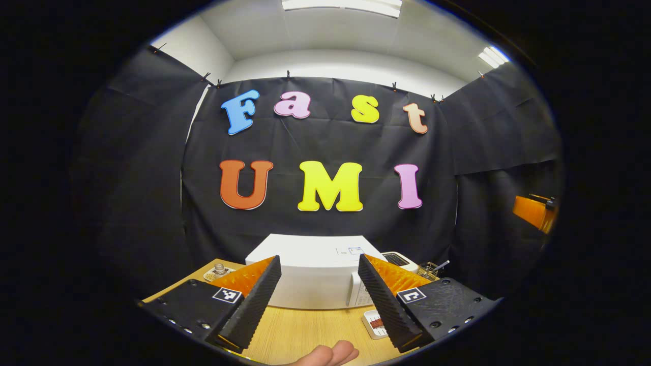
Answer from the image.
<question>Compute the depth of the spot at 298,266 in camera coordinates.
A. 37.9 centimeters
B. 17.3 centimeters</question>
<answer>A. 37.9 centimeters</answer>
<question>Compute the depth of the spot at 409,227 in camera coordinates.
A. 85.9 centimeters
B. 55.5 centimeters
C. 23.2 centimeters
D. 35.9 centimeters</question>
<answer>A. 85.9 centimeters</answer>
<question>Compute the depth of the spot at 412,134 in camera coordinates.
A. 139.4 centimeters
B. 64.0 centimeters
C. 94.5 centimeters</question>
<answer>C. 94.5 centimeters</answer>
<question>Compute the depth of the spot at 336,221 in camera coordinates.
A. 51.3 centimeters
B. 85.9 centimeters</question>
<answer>B. 85.9 centimeters</answer>
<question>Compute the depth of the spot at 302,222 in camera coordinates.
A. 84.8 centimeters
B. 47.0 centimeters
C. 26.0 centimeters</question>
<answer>A. 84.8 centimeters</answer>
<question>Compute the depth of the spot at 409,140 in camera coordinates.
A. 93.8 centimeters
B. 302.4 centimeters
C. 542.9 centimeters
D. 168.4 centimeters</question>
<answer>A. 93.8 centimeters</answer>
